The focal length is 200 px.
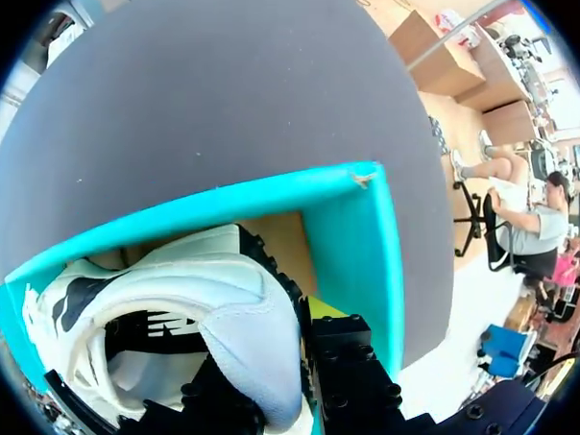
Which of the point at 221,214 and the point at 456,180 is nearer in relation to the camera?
the point at 221,214

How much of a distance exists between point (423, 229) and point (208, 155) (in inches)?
11.09

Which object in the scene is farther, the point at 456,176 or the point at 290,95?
the point at 456,176

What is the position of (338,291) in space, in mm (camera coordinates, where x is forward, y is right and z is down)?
(139, 35, 54)

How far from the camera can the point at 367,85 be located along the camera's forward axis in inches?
8.54

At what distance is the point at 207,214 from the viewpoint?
0.201 feet

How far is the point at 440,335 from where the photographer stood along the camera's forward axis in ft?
0.838

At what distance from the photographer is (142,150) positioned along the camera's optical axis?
178mm

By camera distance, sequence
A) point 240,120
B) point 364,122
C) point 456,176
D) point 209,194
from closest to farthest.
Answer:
point 209,194 → point 240,120 → point 364,122 → point 456,176

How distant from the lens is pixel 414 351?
0.804 feet

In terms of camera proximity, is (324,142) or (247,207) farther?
(324,142)

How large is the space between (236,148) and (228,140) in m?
0.013

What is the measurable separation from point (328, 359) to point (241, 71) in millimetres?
274

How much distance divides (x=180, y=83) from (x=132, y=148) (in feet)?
0.321

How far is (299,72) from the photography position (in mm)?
203

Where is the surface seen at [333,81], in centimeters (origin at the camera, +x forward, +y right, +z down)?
(21.0, 5.4, -17.1)

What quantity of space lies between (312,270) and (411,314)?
183mm

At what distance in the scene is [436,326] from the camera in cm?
25.1

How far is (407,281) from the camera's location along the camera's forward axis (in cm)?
23.3

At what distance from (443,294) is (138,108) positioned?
0.520m

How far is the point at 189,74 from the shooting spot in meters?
0.183

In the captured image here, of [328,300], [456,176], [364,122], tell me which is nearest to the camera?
[328,300]

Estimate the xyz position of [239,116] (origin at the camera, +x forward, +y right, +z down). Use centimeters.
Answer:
(19.5, -5.4, -10.8)
